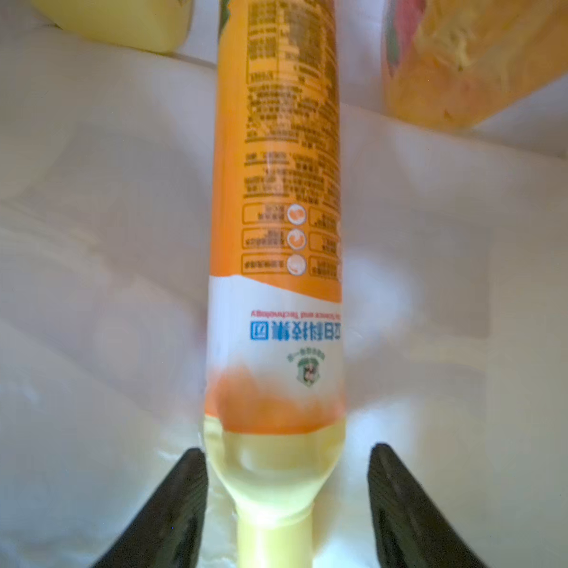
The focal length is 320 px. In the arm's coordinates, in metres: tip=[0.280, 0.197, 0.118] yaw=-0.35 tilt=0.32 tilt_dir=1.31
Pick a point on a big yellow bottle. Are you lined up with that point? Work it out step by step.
Big yellow bottle: at (274, 107)
Spot straight below the gripper: (289, 455)
Gap right in the picture ≈ -0.007 m
Gap up in the picture ≈ 0.104 m
Picture right, in the arm's axes = (cos(yaw), sin(yaw)) = (cos(-0.35), sin(-0.35)) = (0.939, -0.343)
Picture up, in the arm's axes = (-sin(yaw), cos(yaw)) = (0.343, 0.939)
Move = gap right · picture right + gap up · picture up = -0.007 · (0.939, -0.343) + 0.104 · (0.343, 0.939) = (0.029, 0.100) m
Target = tip + move = (0.280, 0.197) + (0.029, 0.100) = (0.309, 0.297) m
Distance to move = √(0.029² + 0.100²) = 0.104 m
Lined up (within 0.02 m)? 0.104 ≥ 0.02, so no
